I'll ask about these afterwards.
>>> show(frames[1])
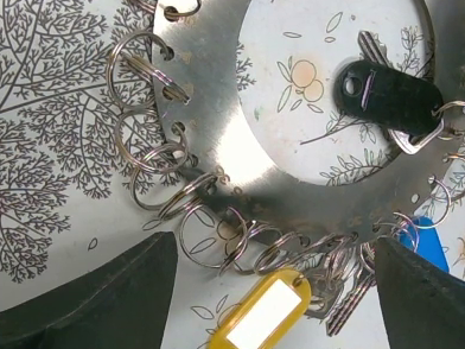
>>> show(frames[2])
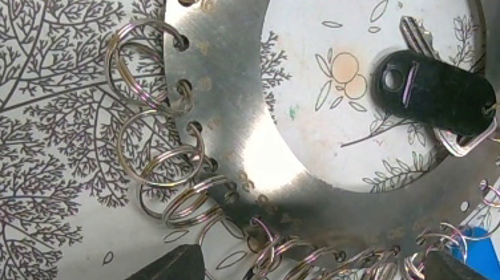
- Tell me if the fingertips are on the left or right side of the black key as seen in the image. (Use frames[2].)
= left
